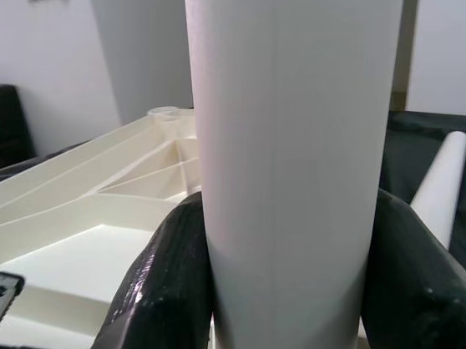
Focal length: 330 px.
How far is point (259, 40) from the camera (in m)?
0.053
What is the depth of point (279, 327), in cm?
6.6
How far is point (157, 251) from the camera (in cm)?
6.3
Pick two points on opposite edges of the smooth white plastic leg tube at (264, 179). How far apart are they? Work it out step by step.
Physical size ≈ 3.4 cm
Endpoints: (202, 179), (377, 179)
Size in pixels = 377 - 202 = 175 px
